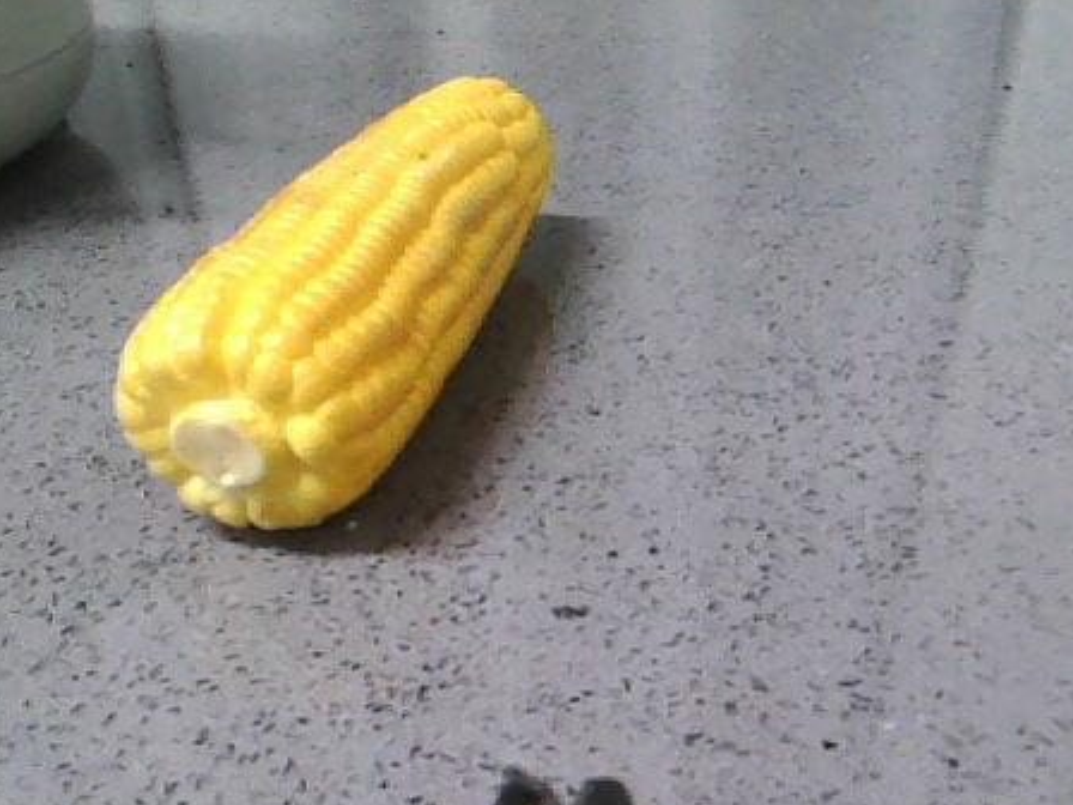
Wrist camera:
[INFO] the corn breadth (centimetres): 4.9
